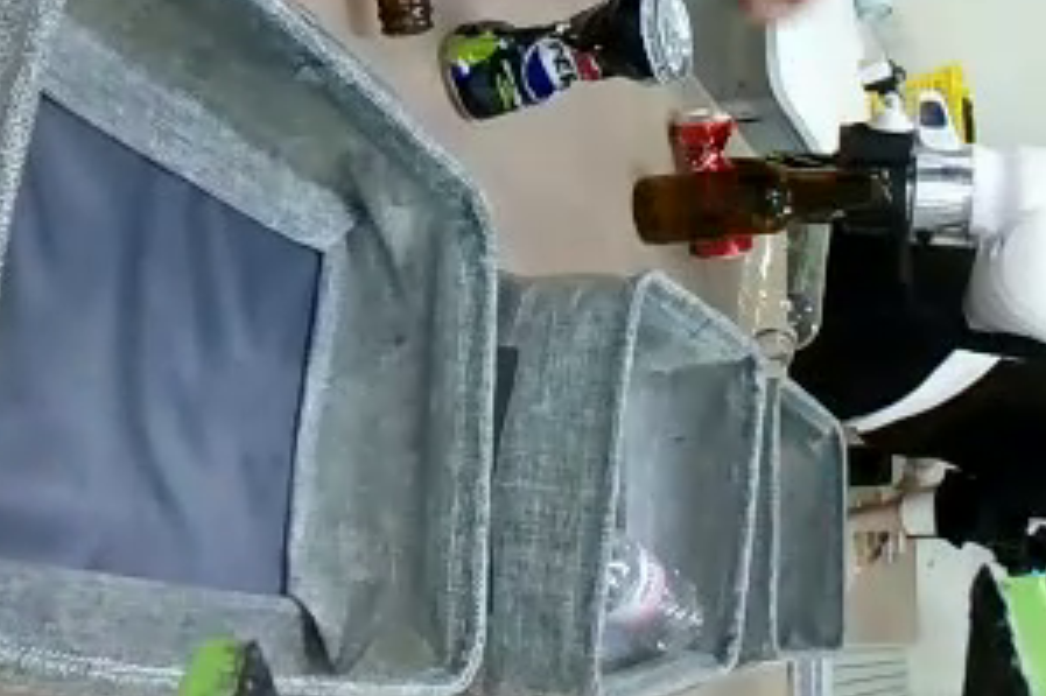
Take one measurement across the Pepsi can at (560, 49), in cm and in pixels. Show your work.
True size ≈ 13.9 cm
Edges: (442, 74), (692, 23)
Size in pixels = √((692 − 442)² + (74 − 23)²) = 255 px
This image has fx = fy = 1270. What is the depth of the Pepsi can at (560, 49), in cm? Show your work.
Depth = focal length × true size ÷ size in pixels = 1270 × 13.9 ÷ 255 = 69.2 cm
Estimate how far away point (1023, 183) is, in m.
0.97
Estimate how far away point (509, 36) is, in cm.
67.8
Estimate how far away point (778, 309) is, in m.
1.24
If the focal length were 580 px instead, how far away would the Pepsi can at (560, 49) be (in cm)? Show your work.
Depth = focal length × true size ÷ size in pixels = 580 × 13.9 ÷ 255 = 31.6 cm
